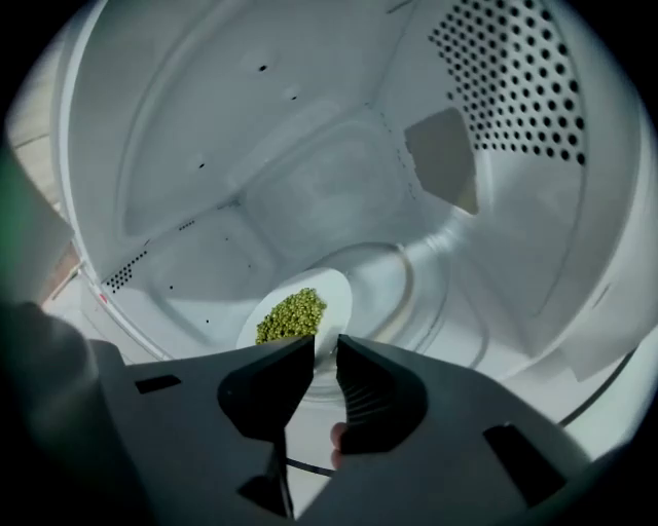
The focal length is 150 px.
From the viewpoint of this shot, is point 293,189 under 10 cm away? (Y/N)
N
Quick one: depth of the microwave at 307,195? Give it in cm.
26.9 cm
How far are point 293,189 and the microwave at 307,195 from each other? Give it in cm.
3.0 cm
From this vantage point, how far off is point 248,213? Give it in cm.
30.7 cm
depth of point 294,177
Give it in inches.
10.1 in
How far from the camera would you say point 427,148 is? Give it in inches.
4.6 in
